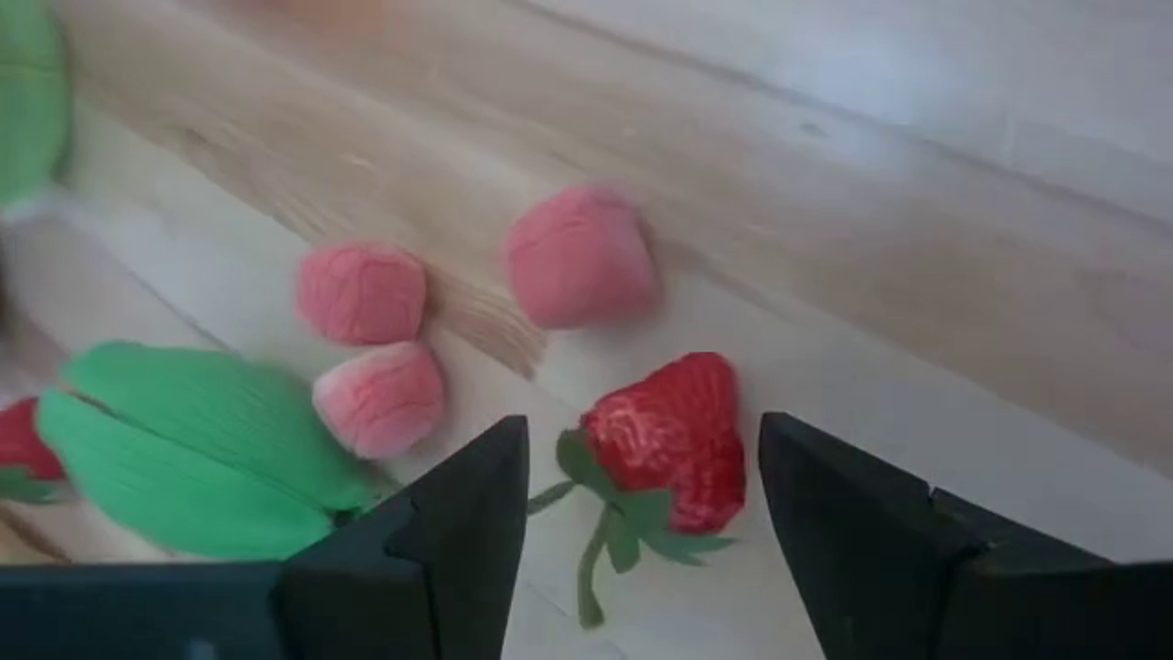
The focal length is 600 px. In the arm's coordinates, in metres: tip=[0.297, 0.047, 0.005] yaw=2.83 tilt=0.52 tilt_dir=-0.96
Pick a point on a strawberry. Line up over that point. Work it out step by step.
Strawberry: pixel (675, 440)
Spot straight below the gripper: (646, 435)
Error right in the picture ≈ 0.007 m
Error up in the picture ≈ 0.001 m
Picture right, in the arm's axes = (cos(yaw), sin(yaw)) = (cos(2.83), sin(2.83)) = (-0.952, 0.307)
Picture up, in the arm's axes = (-sin(yaw), cos(yaw)) = (-0.307, -0.952)
Move = error right × picture right + error up × picture up = 0.007 × (-0.952, 0.307) + 0.001 × (-0.307, -0.952) = (-0.007, 0.001) m
Goal = tip + move = (0.297, 0.047) + (-0.007, 0.001) = (0.290, 0.048) m
Distance to move = √((-0.007)² + 0.001²) = 0.007 m
Lined up already (within 0.02 m)? 0.007 < 0.02, so yes
